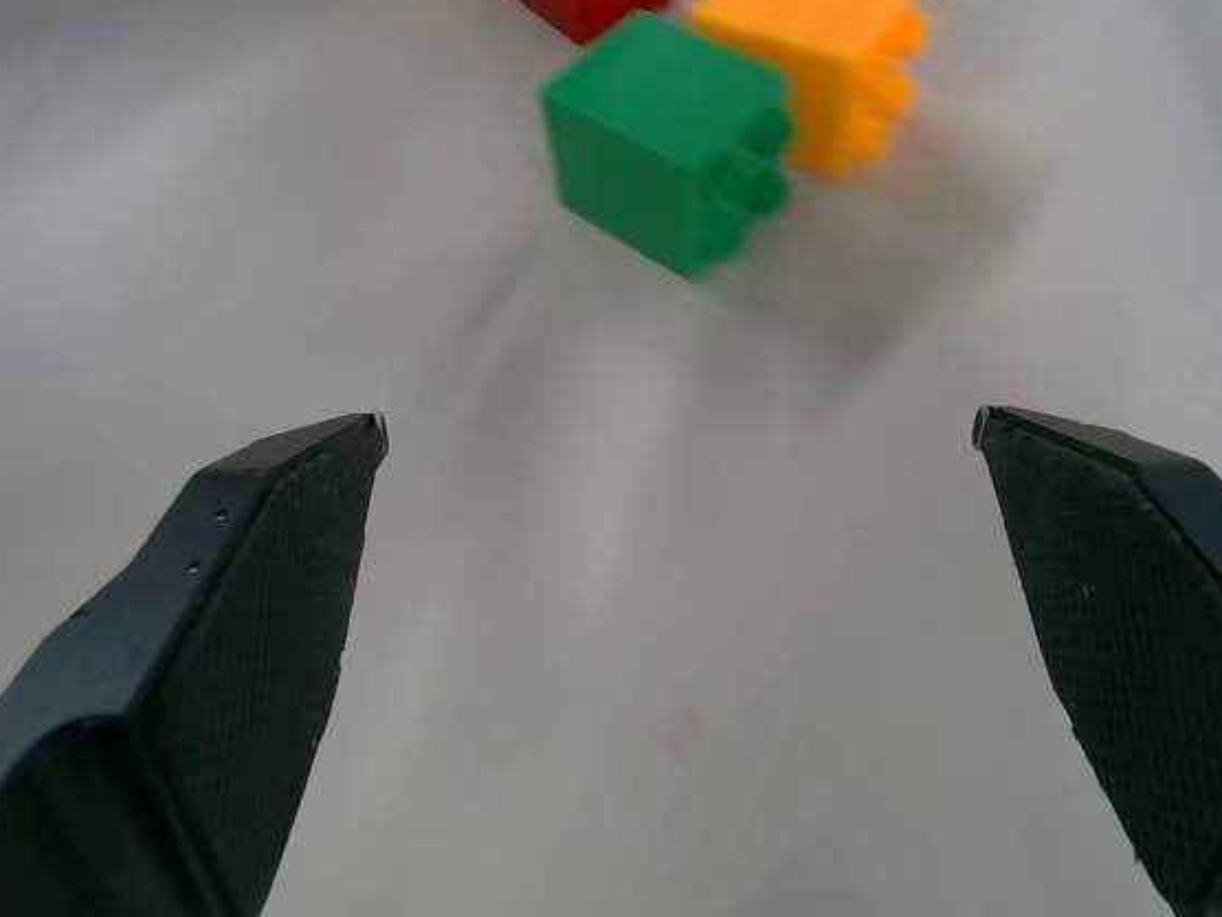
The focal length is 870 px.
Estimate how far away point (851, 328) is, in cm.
16.5
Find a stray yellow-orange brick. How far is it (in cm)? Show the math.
Position in the image: (829, 20)
Endpoints: (696, 30), (913, 88)
Size in pixels = sqrt((913 - 696)^2 + (88 - 30)^2) = 225 px
Real size: about 4.8 cm
Distance = focal length * real size / size in pixels = 870 * 4.8 / 225 = 18.6 cm
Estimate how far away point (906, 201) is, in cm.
18.2
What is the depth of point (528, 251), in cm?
18.2
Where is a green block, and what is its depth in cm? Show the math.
Position in the image: (669, 124)
Endpoints: (561, 73), (779, 204)
Size in pixels = sqrt((779 - 561)^2 + (204 - 73)^2) = 254 px
Real size: about 5.1 cm
Distance = focal length * real size / size in pixels = 870 * 5.1 / 254 = 17.5 cm
